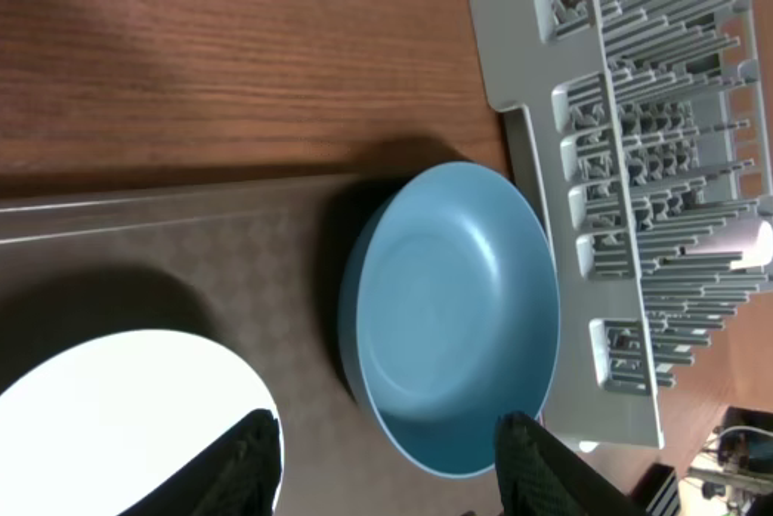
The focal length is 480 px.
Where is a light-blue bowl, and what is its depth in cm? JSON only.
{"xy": [450, 302], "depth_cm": 36.8}
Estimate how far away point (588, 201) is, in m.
0.379
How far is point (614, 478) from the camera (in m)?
0.534
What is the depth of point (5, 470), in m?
0.184
